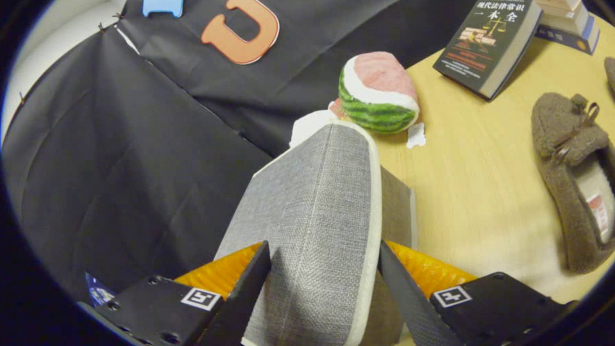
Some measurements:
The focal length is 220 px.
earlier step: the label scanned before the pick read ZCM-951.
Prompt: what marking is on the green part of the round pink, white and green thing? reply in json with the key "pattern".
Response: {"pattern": "dark green stripes"}

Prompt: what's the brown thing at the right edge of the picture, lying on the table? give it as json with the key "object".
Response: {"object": "shoe"}

Prompt: Do you think the worktop at column 481, row 198 or the point at column 380, row 26 is closer to the camera?
Response: worktop at column 481, row 198

Prompt: Tell me how far into the scene the point at column 378, row 92 sits, measured from the camera. In centimetres, please.
Response: 35.8

Prompt: Does the point at column 490, row 89 lie farther from the camera than the point at column 278, row 134? Yes or no?
Response: No.

Prompt: Depth to the grey fabric storage box at column 395, row 205, please. In centimetres, please.
Response: 24.5

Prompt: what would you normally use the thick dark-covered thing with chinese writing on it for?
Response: it's a book, so it's for reading.

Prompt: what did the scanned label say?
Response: ZCM-951

